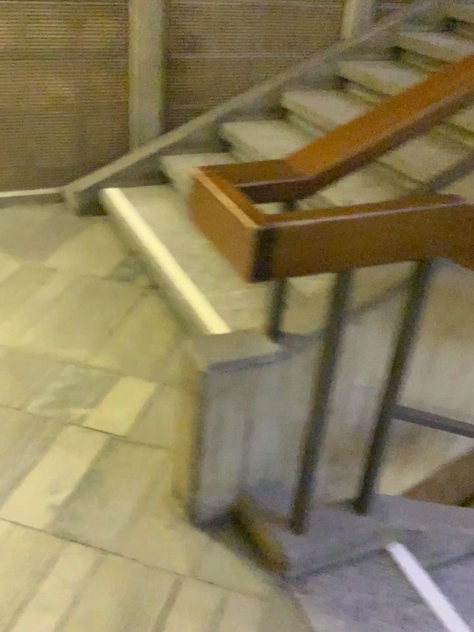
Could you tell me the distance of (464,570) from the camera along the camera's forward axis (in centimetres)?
191

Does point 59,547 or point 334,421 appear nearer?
point 59,547

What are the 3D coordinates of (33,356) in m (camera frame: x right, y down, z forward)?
(-0.71, 0.14, 2.41)

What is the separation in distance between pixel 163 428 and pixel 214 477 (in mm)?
404

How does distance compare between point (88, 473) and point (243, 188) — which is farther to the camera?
point (88, 473)

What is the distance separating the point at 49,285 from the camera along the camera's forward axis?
2853 millimetres

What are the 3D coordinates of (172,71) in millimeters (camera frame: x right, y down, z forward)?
(-329, -1245, 3540)

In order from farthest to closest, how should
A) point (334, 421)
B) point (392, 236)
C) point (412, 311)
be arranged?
1. point (334, 421)
2. point (412, 311)
3. point (392, 236)

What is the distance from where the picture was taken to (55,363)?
238cm

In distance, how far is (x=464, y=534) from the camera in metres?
1.96

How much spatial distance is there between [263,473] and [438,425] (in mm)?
503

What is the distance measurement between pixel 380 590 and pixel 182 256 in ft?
5.27

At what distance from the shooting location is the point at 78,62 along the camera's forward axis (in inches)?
131

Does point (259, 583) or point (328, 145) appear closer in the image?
point (328, 145)

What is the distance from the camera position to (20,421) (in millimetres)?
2107

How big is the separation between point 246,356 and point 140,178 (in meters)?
2.21

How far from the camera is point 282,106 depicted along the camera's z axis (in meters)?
3.62

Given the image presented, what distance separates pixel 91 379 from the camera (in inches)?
91.4

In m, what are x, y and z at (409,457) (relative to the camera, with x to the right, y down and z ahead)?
(0.50, 0.41, 2.03)

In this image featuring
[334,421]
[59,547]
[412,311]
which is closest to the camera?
[412,311]

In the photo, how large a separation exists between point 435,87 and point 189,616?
1.30m

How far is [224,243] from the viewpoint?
4.63 feet

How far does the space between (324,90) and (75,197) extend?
55.8 inches
